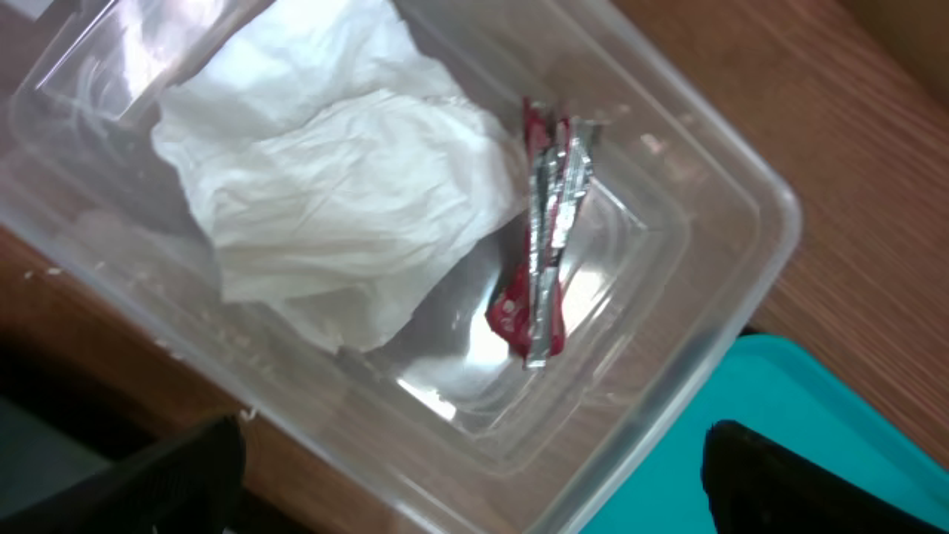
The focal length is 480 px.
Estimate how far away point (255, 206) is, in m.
0.222
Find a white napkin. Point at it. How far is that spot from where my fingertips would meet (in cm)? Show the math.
Where the fingertips would meet: pixel (472, 439), depth ≈ 9.5 cm
White napkin: pixel (337, 155), depth ≈ 22.8 cm
Forward = object depth − fingertip depth = 22.8 − 9.5 = 13.3 cm
Right of the fingertips ≈ -6.5 cm
Down from the fingertips ≈ -8.8 cm
Straight-line distance = √(forward² + right² + down²) = √(13.3² + (-6.5)² + (-8.8)²) = 17.2 cm
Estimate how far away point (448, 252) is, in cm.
24.3
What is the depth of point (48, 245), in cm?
14.9
